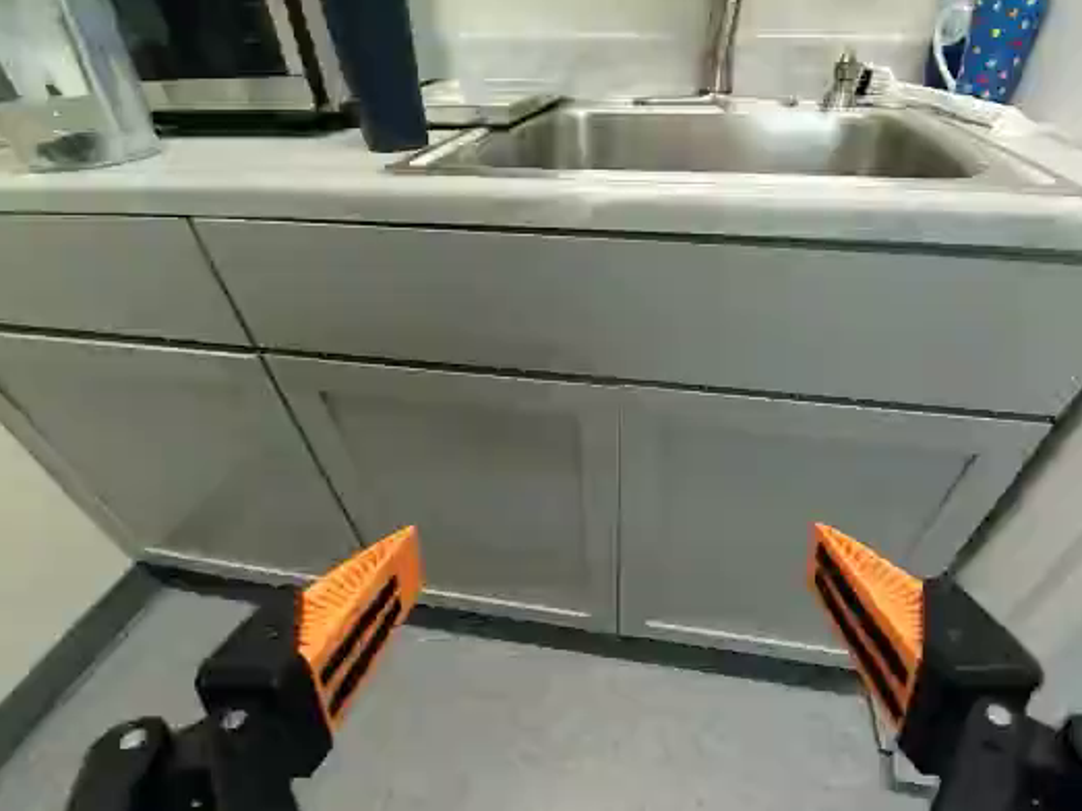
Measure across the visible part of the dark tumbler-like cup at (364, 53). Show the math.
Physical size ~ 7.8 cm
Edge pixels: (338, 58), (413, 44)
Size in the image = sqrt((413 - 338)**2 + (58 - 44)**2) = 76 px
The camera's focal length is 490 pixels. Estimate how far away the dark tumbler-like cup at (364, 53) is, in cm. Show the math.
Distance from the camera = focal length * physical size / size in the image = 490 * 7.8 / 76 = 50.3 cm
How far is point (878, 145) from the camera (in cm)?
73.7
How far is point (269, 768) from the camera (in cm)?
9.5
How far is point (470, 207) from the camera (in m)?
0.458
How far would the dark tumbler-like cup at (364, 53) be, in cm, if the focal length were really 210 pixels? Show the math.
Distance from the camera = focal length * physical size / size in the image = 210 * 7.8 / 76 = 21.6 cm
